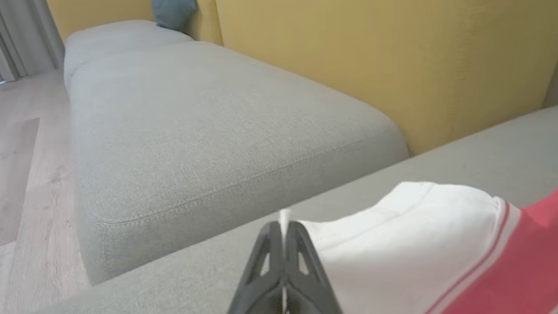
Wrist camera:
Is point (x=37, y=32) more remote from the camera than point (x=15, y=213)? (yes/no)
Yes.

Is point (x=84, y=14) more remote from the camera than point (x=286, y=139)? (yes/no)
Yes.

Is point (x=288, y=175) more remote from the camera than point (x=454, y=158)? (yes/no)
Yes.

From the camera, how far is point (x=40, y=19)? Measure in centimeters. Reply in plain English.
Maybe 288.4 centimetres.

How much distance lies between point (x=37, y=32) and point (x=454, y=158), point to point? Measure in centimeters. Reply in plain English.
Roughly 350.8 centimetres in a straight line.

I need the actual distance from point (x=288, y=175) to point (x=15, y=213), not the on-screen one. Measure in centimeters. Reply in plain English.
The distance is about 106.1 centimetres.

